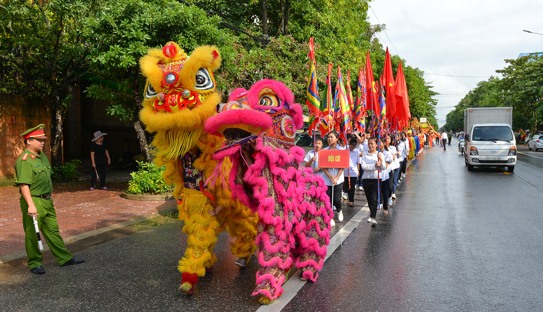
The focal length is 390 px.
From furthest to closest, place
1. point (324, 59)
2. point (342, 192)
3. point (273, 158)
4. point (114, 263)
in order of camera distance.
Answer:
1. point (324, 59)
2. point (342, 192)
3. point (114, 263)
4. point (273, 158)

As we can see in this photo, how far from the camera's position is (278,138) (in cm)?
396

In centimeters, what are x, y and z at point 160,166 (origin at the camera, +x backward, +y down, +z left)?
(-449, 12, 128)

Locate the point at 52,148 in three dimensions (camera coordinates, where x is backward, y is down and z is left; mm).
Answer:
(-12070, -239, 6763)

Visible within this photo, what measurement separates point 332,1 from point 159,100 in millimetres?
13134

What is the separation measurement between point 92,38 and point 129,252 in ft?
18.8

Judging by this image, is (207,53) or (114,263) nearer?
(207,53)

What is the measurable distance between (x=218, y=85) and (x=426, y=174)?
34.4 feet

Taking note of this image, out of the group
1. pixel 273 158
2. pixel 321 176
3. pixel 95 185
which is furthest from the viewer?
pixel 95 185

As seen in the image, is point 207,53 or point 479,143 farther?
point 479,143

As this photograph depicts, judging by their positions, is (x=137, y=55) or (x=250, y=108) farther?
(x=137, y=55)

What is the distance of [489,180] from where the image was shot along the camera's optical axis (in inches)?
540

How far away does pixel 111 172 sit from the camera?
52.3 feet

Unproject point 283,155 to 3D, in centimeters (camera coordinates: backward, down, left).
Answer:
(-389, -1, -12)

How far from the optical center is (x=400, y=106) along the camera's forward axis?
14650 mm

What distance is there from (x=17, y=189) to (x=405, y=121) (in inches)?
507

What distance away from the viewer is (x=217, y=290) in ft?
13.9

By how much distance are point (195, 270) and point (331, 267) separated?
1.84 meters

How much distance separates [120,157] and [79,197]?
32.5 ft

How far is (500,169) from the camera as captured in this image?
1729cm

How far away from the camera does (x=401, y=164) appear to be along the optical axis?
13347 millimetres

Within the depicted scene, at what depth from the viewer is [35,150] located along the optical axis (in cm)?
486

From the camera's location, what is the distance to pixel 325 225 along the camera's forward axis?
4588mm
